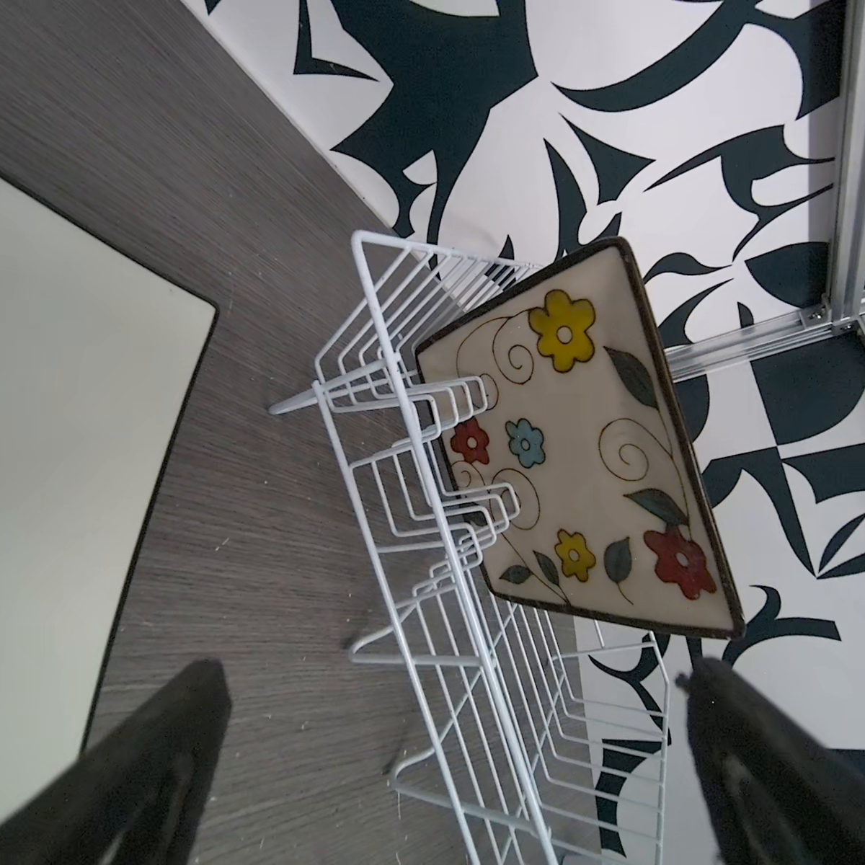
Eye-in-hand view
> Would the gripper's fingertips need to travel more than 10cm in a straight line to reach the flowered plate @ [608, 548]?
yep
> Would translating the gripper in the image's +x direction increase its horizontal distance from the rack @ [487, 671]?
nope
